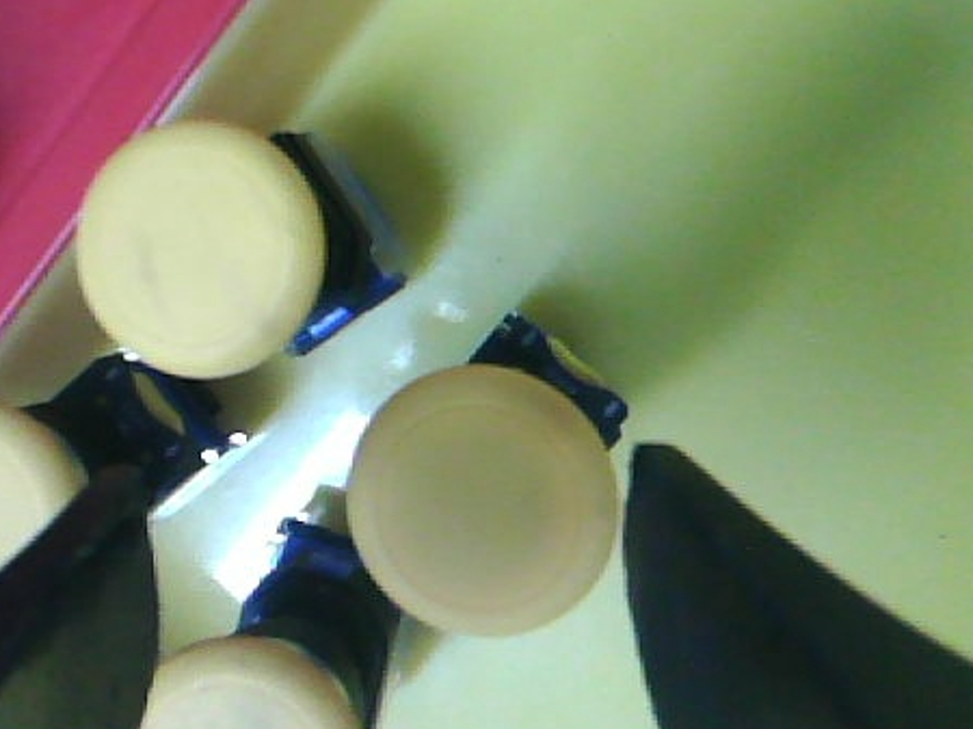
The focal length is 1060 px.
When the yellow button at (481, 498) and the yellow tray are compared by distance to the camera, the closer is the yellow button.
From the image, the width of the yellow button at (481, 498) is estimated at 3.7 centimetres.
